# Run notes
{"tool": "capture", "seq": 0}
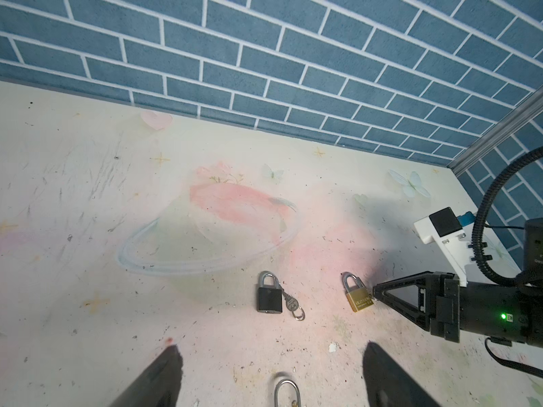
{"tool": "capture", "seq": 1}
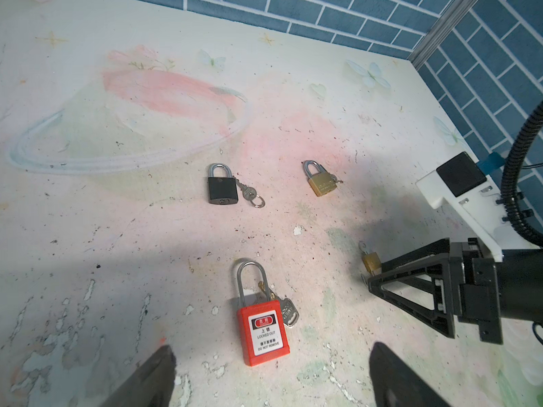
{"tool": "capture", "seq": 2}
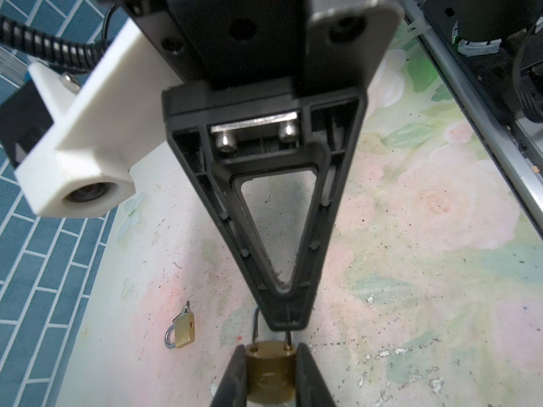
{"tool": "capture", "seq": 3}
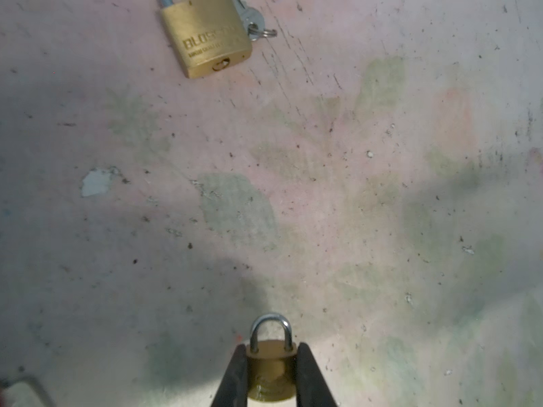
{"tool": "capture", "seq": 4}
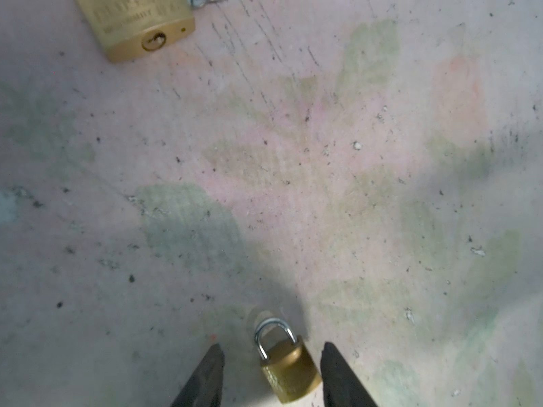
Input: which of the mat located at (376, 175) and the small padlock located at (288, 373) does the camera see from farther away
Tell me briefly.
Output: The mat, it's more distant.
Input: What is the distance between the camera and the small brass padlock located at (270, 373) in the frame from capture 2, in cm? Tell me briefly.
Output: It's about 7.4 centimetres away.
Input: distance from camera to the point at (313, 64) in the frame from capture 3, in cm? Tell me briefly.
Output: Approximately 13.9 centimetres.
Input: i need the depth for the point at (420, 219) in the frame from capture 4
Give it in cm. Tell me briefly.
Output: Roughly 12.6 centimetres from the viewpoint.
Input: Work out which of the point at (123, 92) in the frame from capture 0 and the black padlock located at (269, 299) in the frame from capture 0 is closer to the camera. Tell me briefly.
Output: the black padlock located at (269, 299) in the frame from capture 0
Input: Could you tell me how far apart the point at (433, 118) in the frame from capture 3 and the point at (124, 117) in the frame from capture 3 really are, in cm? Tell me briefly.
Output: It's about 18.6 centimetres.
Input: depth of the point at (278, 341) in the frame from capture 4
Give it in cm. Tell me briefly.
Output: 10.0 centimetres, roughly.
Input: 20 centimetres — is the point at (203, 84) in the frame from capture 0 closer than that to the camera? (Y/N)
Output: N
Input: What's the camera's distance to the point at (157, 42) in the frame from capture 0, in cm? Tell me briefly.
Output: It's about 39.8 centimetres away.
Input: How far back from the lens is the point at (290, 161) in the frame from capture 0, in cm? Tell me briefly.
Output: It's about 47.9 centimetres away.
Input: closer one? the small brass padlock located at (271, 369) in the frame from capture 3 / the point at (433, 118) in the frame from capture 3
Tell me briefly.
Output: It's the small brass padlock located at (271, 369) in the frame from capture 3.
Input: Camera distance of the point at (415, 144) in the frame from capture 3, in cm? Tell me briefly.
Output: Maybe 15.5 centimetres.
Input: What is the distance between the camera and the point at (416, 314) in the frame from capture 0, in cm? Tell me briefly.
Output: Around 29.0 centimetres.
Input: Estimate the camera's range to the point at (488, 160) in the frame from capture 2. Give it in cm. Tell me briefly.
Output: Close to 20.0 centimetres.
